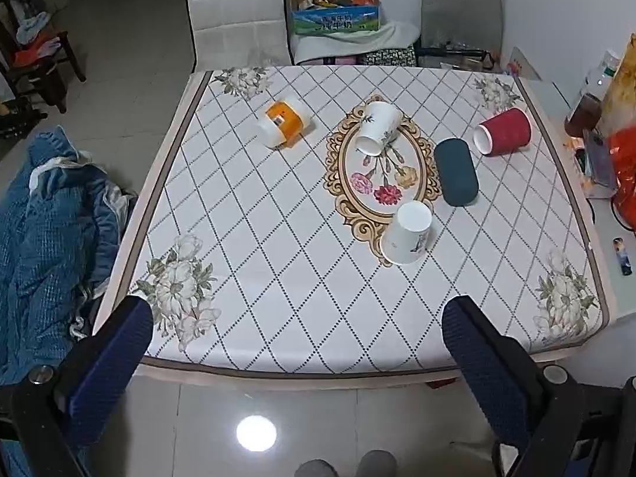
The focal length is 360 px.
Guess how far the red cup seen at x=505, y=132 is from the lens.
The z-distance from the camera to the red cup seen at x=505, y=132 is 60.8 centimeters.
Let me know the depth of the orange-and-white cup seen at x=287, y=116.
The depth at the orange-and-white cup seen at x=287, y=116 is 64.8 centimeters.
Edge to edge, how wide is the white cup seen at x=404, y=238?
For the white cup seen at x=404, y=238, the width is 6.1 centimeters.
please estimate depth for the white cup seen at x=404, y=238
The z-distance from the camera to the white cup seen at x=404, y=238 is 48.2 centimeters.
